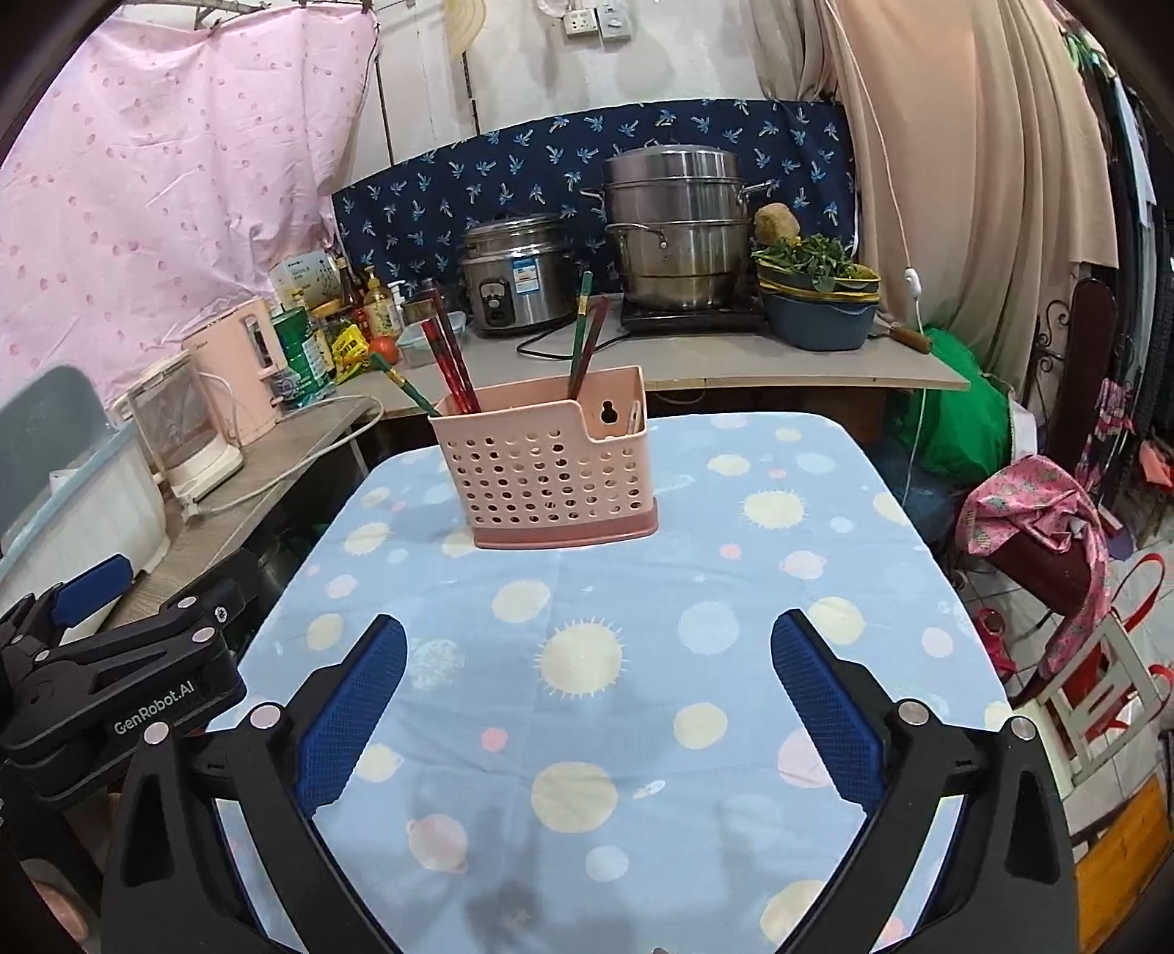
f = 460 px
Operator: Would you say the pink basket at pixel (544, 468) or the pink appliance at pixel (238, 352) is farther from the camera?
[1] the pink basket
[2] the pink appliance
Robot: 2
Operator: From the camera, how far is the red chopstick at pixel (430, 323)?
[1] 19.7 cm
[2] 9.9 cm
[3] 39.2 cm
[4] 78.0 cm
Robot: 3
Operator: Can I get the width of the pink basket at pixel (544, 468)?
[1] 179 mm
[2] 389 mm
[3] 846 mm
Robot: 1
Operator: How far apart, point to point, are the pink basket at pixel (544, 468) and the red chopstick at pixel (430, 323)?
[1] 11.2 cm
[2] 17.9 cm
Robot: 2
